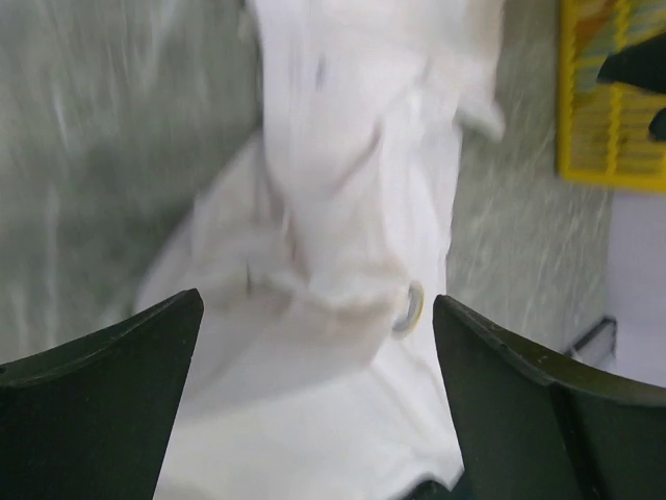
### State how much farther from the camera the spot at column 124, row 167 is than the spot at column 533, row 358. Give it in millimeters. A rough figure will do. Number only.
127

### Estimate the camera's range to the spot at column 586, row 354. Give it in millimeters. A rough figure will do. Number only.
666

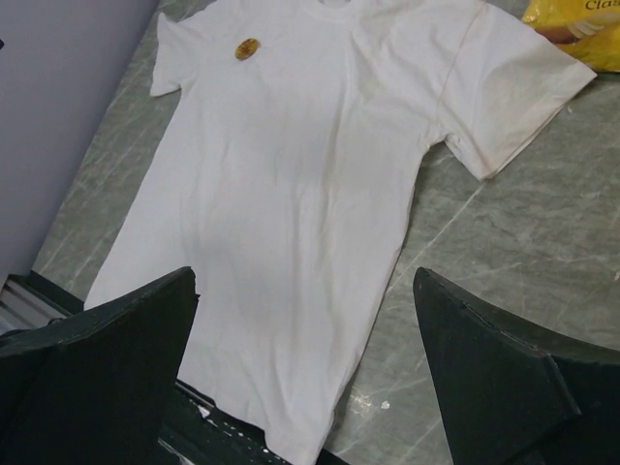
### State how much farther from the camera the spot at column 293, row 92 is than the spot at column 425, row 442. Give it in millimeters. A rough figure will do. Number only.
188

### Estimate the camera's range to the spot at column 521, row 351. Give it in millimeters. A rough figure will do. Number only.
71

